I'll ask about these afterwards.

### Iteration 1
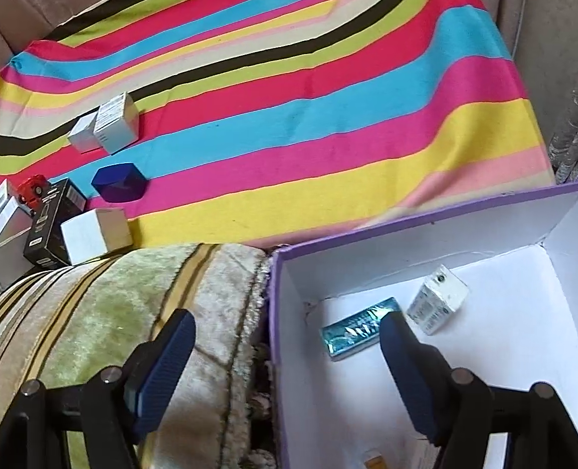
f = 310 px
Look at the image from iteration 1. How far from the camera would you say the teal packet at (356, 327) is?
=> 9.4in
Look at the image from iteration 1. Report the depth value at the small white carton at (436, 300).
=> 8.1in

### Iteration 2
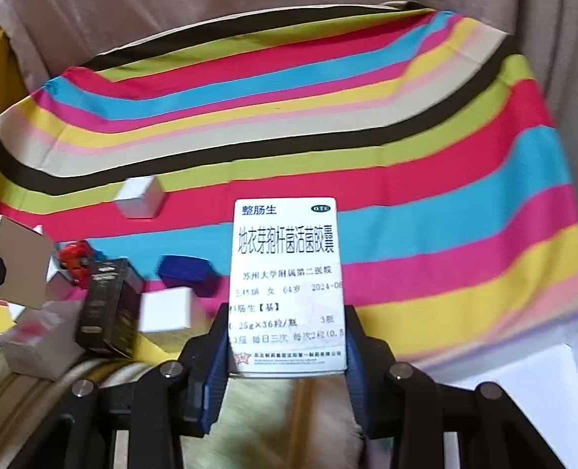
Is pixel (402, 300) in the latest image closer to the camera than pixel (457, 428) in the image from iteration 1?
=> no
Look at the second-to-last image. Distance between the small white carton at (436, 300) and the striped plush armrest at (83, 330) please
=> 9.0in
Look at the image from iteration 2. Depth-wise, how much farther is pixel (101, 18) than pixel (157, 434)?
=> 16.0in
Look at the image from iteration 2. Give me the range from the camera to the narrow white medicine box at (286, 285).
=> 4.2in
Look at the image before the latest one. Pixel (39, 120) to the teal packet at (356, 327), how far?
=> 25.7in
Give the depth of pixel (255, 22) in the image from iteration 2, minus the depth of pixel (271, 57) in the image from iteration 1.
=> 6.2in
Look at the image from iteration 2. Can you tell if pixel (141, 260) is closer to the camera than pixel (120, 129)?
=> yes
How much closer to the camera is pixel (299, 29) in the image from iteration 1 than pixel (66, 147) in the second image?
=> 3.0in
